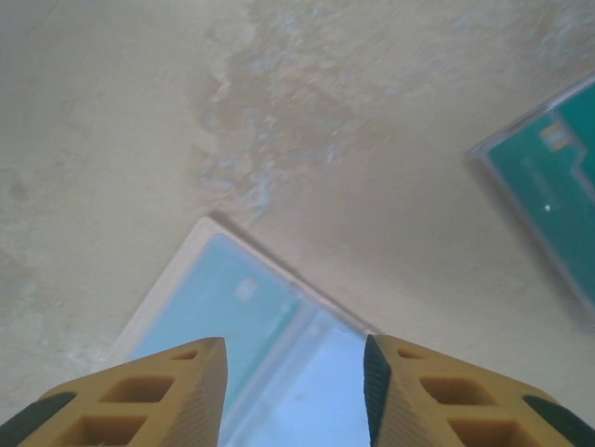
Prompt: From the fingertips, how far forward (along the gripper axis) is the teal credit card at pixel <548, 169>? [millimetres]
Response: I'd say 88 mm.

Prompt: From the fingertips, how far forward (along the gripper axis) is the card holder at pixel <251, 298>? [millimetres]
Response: I'd say 83 mm.

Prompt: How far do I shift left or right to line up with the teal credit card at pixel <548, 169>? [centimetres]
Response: 11.2 cm right, more or less.

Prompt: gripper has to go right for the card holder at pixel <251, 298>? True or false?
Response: false

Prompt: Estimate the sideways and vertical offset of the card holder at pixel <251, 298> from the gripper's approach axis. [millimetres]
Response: You'd move 24 mm left and 49 mm down.

